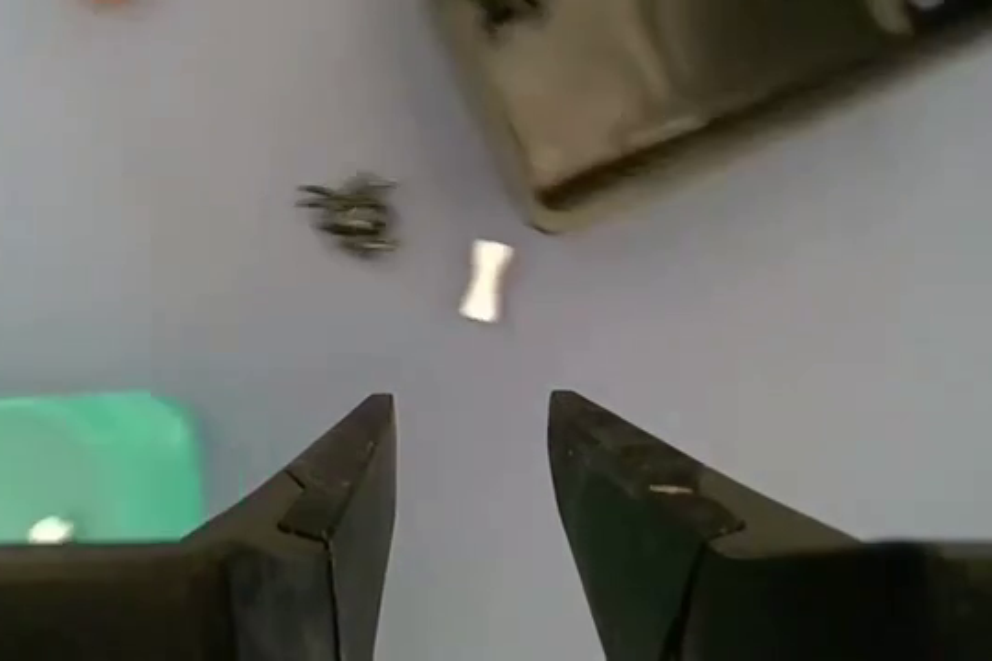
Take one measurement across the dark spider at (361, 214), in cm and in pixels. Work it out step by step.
Actual size ~ 2.5 cm
Opposite edges: (315, 216), (392, 213)
Apparent size = sqrt((392 - 315)**2 + (216 - 213)**2) = 77 px
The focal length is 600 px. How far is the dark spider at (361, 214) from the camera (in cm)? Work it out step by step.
Distance = focal length * actual size / apparent size = 600 * 2.5 / 77 = 19.5 cm
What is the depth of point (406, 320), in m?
0.192
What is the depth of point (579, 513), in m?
0.090
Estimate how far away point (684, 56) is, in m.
0.187
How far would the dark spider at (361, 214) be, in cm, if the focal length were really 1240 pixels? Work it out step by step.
Distance = focal length * actual size / apparent size = 1240 * 2.5 / 77 = 40.3 cm
